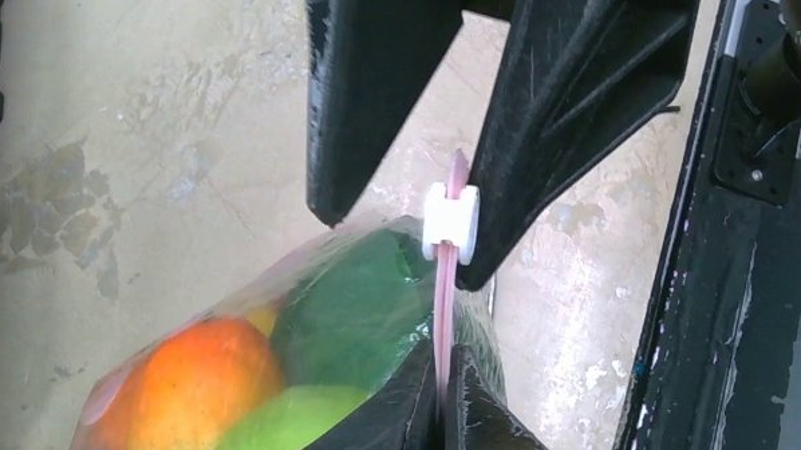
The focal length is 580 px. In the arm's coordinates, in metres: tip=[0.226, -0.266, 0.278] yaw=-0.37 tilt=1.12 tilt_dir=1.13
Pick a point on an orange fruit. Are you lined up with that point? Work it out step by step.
Orange fruit: pixel (189, 370)
Going straight down, the gripper lands at: (409, 398)
Offset right in the picture ~ -0.087 m
Offset up in the picture ~ 0.001 m
Picture right, in the arm's axes = (cos(yaw), sin(yaw)) = (cos(-0.37), sin(-0.37)) = (0.932, -0.362)
Picture up, in the arm's axes = (-sin(yaw), cos(yaw)) = (0.362, 0.932)
Move = offset right * picture right + offset up * picture up = -0.087 * (0.932, -0.362) + 0.001 * (0.362, 0.932) = (-0.081, 0.032) m
Target = tip + move = (0.226, -0.266) + (-0.081, 0.032) = (0.145, -0.234) m
Length of the move = sqrt((-0.081)**2 + 0.032**2) = 0.087 m
Lined up (within 0.02 m)? 0.087 >= 0.02, so no
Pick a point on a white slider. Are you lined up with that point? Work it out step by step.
White slider: pixel (452, 222)
Going straight down, the gripper lands at: (409, 398)
Offset right in the picture ~ -0.003 m
Offset up in the picture ~ 0.021 m
Picture right, in the arm's axes = (cos(yaw), sin(yaw)) = (cos(-0.37), sin(-0.37)) = (0.932, -0.362)
Picture up, in the arm's axes = (-sin(yaw), cos(yaw)) = (0.362, 0.932)
Move = offset right * picture right + offset up * picture up = -0.003 * (0.932, -0.362) + 0.021 * (0.362, 0.932) = (0.005, 0.021) m
Target = tip + move = (0.226, -0.266) + (0.005, 0.021) = (0.231, -0.245) m
Length of the move = sqrt(0.005**2 + 0.021**2) = 0.022 m
Lined up (within 0.02 m)? 0.022 >= 0.02, so no
